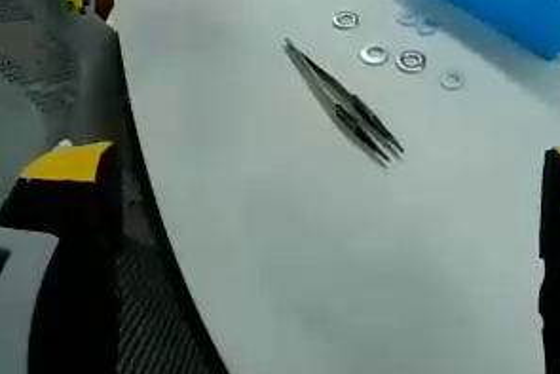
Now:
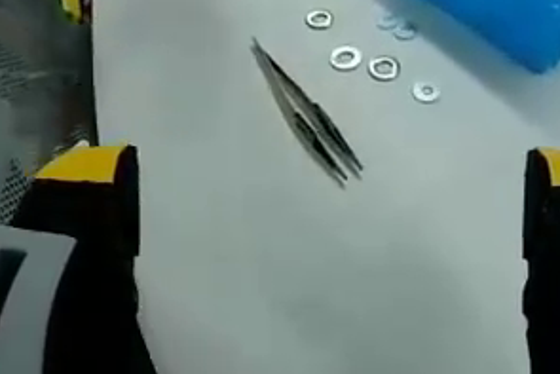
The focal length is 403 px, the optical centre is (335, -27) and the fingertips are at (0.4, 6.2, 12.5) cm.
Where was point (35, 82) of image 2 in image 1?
[65, 90]
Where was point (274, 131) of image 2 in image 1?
[313, 124]
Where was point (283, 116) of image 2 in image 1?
[323, 108]
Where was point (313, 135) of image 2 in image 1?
[355, 123]
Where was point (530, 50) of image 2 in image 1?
[541, 40]
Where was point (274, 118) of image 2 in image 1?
[313, 111]
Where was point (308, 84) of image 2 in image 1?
[344, 78]
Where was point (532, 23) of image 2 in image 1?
[540, 17]
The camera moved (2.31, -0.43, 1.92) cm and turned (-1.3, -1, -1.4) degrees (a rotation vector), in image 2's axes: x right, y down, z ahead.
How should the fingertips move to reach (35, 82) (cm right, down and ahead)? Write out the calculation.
Same point in image 1: (65, 90)
Lens distortion: too large to triangulate
Depth by eye ~ 23.1 cm
Right of the camera ~ -22.4 cm
Down from the camera ~ 8.1 cm
Offset = (right, down, depth) - fingertips = (-22.4, 8.1, 23.1) - (0.4, 6.2, 12.5) = (-22.8, 1.9, 10.6) cm
Between the fingers? no
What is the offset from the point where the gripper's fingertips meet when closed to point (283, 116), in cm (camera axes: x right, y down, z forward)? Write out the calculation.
Same point in image 1: (323, 108)
Lens distortion: small
Without the rotation = (323, 108) rotated by (1.3, 1, 1.4) degrees = (327, 98)
Shift in x = 327 - 283 = 44 px
Pixels from centre = 327 - 335 = -8 px
Depth = (focal length * move right - pixels from centre * move ahead) / shift = (403 * 2.31 - (-8) * 1.92) / 44 = (930.93 - (-15.36)) / 44 = 946.29 / 44 = 21.5 cm
Right of the camera ~ -2.9 cm
Down from the camera ~ 8.0 cm
Offset = (right, down, depth) - fingertips = (-2.9, 8.0, 21.5) - (0.4, 6.2, 12.5) = (-3.3, 1.8, 9.0) cm
Between the fingers? no
